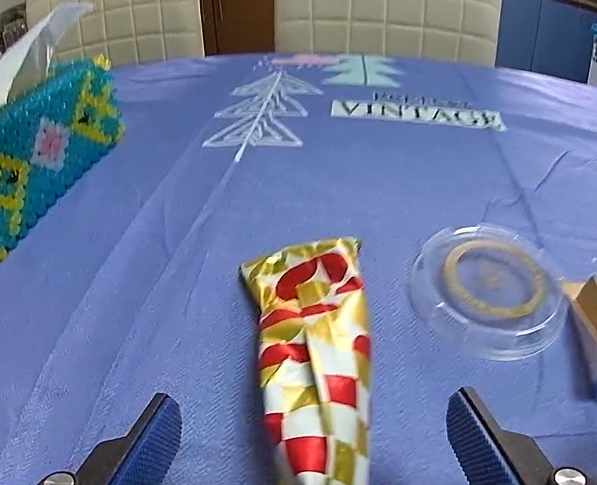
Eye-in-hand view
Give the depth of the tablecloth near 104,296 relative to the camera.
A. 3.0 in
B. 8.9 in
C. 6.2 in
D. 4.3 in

B

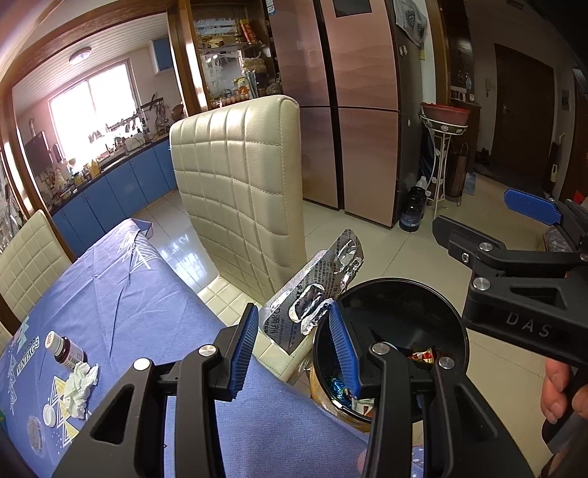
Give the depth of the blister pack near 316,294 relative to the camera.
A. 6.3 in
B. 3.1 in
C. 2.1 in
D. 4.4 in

D

